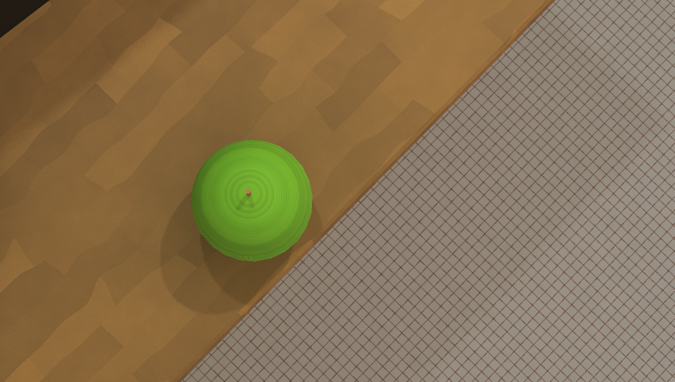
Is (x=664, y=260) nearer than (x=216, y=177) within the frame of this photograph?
No

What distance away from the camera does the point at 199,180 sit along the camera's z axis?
76.1cm

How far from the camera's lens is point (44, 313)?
0.80 m

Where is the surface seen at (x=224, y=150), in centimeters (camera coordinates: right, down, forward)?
(-6.0, -2.1, 76.2)

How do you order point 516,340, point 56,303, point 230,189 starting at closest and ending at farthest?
point 230,189 → point 56,303 → point 516,340

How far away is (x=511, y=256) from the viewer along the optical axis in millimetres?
1715

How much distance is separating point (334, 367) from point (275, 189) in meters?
0.97

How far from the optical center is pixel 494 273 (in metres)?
1.71

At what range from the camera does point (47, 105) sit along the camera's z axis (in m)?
0.81

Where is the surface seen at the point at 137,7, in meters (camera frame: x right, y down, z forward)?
(-0.114, -0.105, 0.818)

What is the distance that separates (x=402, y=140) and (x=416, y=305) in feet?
3.00

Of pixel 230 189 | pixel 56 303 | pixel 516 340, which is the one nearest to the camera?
pixel 230 189

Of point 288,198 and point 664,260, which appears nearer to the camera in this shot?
point 288,198

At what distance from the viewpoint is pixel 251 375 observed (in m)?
1.70

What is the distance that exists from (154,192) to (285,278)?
0.91 m

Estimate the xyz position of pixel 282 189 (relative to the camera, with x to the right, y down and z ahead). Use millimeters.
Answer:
(-29, -1, 749)

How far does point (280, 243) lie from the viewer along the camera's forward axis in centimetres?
75.7

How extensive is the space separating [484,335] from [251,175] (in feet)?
3.27

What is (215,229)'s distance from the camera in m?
0.75

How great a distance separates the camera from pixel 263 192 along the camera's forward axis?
74.6cm

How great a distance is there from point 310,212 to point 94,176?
12.9 centimetres

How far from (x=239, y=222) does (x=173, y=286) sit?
7.6 cm

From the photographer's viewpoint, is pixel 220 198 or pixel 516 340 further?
pixel 516 340
